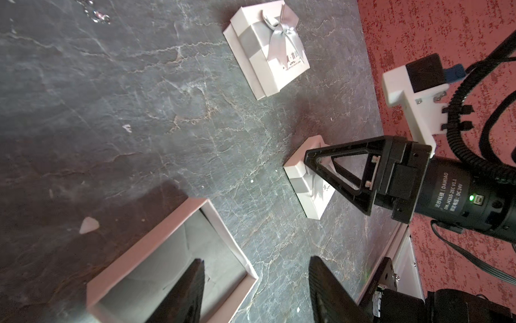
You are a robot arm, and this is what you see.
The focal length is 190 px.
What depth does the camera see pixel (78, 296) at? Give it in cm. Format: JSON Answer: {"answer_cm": 10.5}
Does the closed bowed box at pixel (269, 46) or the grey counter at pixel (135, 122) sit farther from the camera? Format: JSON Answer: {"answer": "closed bowed box"}
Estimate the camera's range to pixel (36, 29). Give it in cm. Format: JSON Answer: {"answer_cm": 10.5}
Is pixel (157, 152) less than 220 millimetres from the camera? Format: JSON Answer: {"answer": true}
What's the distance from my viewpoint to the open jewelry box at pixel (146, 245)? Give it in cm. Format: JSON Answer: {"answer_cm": 11.7}
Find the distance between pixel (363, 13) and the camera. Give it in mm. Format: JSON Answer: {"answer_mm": 527}
